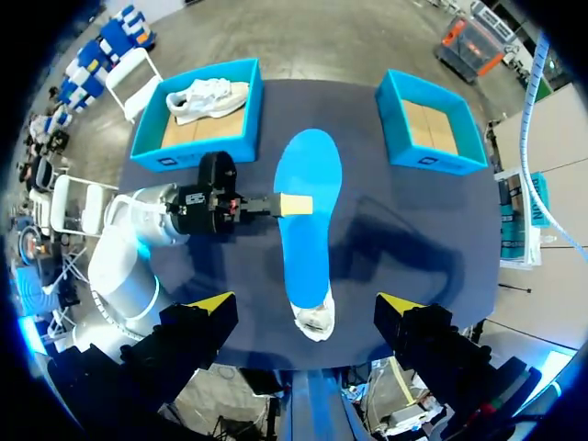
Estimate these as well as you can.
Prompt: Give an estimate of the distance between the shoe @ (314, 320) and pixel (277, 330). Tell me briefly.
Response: My estimate is 6.9 inches.

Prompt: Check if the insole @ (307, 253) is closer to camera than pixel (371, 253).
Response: Yep

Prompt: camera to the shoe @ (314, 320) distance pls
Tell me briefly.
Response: About 15.3 inches from the camera.

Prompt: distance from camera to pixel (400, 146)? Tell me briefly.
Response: 18.3 inches, roughly.

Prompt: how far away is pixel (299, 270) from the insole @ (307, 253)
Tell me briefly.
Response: I'd say 1.0 inches.

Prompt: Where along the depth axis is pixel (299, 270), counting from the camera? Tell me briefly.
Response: About 9.8 inches.

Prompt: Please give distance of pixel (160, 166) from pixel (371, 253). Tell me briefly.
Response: Roughly 27.3 inches in a straight line.

